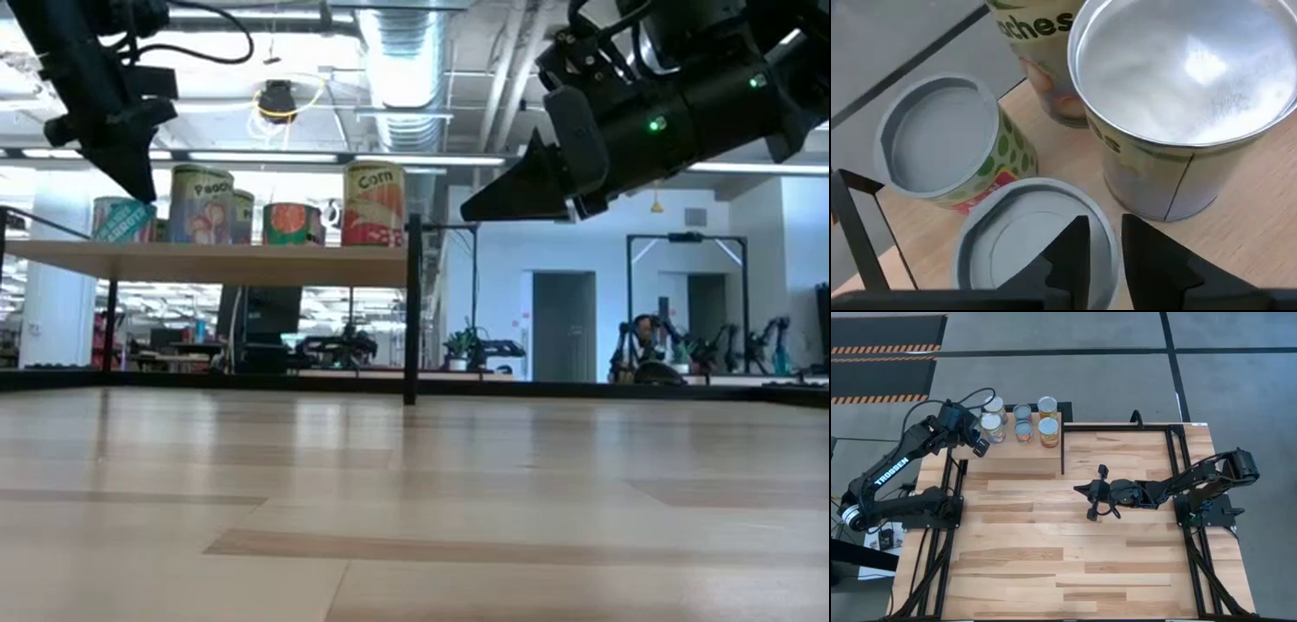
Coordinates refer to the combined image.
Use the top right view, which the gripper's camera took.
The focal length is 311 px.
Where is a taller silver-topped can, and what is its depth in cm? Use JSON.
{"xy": [1195, 77], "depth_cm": 8.6}
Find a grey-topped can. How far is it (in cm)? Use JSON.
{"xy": [1006, 219], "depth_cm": 12.7}
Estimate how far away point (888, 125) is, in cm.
15.0
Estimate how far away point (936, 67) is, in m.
1.571
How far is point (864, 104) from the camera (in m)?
1.610
